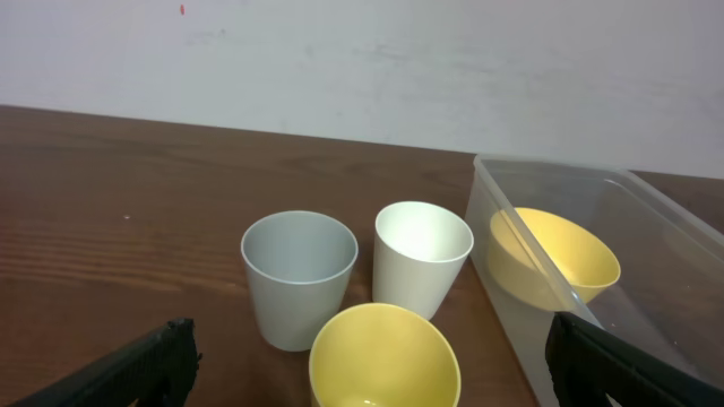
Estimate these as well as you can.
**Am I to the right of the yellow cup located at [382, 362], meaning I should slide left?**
no

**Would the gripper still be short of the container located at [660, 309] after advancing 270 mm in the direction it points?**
no

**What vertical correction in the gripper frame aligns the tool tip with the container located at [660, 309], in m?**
0.168 m down

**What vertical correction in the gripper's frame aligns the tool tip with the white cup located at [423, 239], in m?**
0.097 m down

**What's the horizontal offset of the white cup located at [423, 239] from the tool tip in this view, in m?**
0.051 m right

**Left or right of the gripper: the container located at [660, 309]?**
right

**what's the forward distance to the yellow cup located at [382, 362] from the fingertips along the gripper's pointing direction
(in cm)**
9.0 cm

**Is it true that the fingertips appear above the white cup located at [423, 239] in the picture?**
no

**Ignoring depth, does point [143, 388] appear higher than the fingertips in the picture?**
no

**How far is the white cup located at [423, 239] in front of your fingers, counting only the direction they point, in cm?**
20.5 cm

